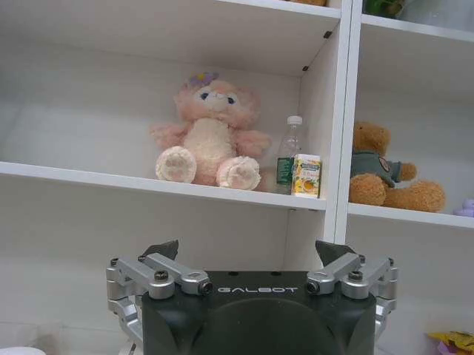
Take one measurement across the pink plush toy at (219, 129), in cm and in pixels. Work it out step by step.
True size ≈ 19.9 cm
Opposite edges: (172, 124), (267, 135)
Apparent size = √((267 − 172)² + (135 − 124)²) = 96 px
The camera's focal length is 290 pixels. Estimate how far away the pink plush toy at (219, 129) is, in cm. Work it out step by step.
Depth = focal length × true size / apparent size = 290 × 19.9 / 96 = 60.1 cm
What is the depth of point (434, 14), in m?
0.571
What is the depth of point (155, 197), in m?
0.696
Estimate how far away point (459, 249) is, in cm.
74.1
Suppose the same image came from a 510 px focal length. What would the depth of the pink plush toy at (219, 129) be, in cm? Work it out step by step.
Depth = focal length × true size / apparent size = 510 × 19.9 / 96 = 105.7 cm
